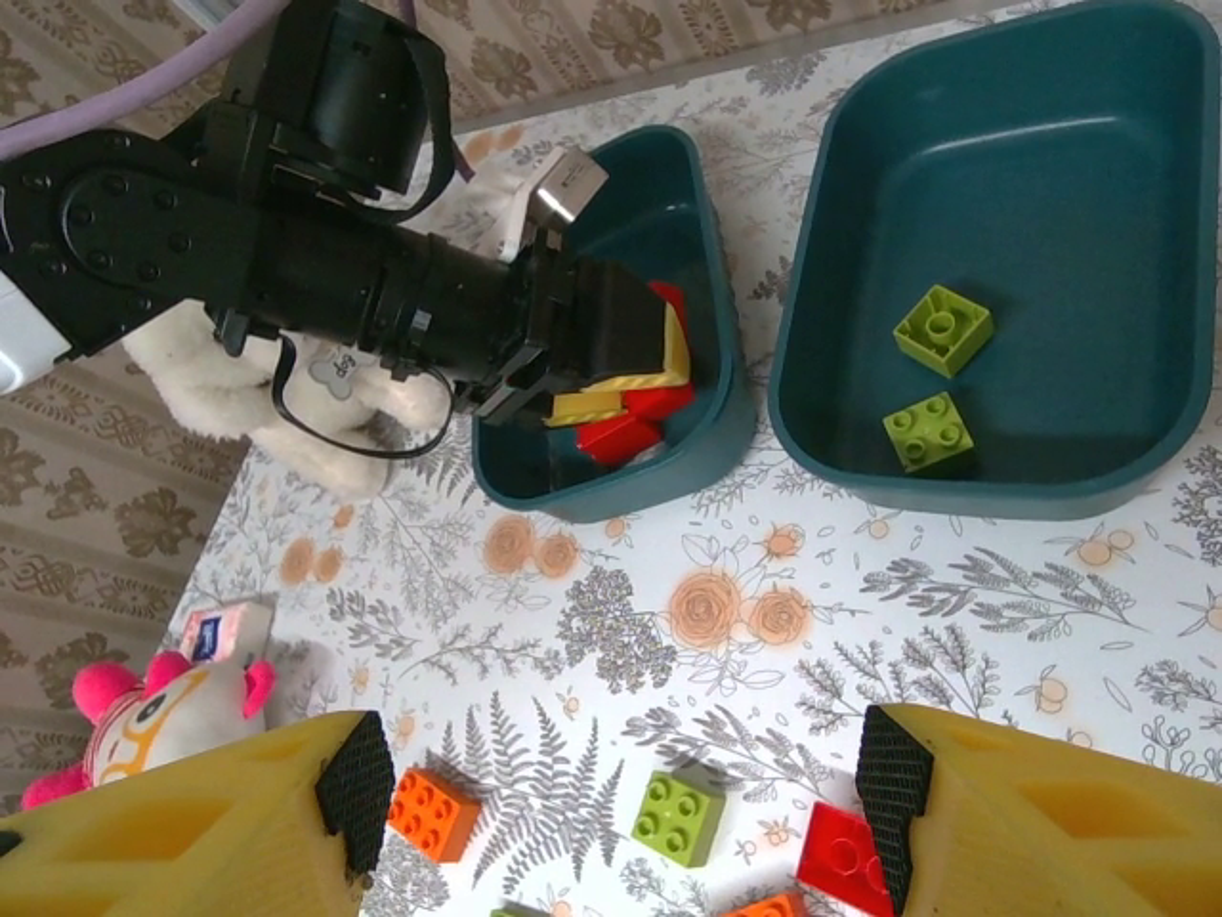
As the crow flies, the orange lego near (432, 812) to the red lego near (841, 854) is 22.4 centimetres.
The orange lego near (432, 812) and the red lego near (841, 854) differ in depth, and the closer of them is the red lego.
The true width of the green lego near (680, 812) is 3.6 centimetres.
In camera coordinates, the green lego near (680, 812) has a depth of 33.5 centimetres.
